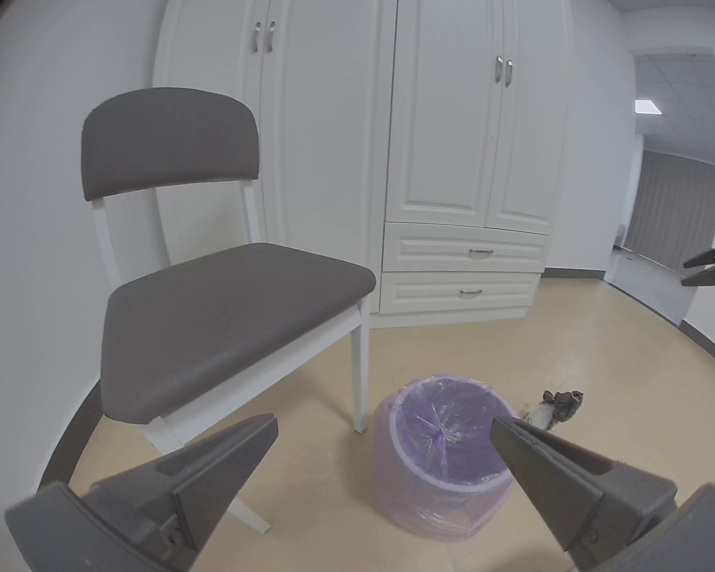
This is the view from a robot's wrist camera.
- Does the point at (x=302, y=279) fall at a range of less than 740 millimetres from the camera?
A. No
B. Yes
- B.
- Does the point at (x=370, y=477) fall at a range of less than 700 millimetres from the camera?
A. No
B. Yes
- B.
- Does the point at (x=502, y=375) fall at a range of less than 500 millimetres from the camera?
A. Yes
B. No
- B.
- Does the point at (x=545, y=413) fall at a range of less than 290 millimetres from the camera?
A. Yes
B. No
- B.
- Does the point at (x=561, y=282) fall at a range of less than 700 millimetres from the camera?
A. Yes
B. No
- B.
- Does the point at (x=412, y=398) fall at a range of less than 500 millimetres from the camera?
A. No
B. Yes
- B.
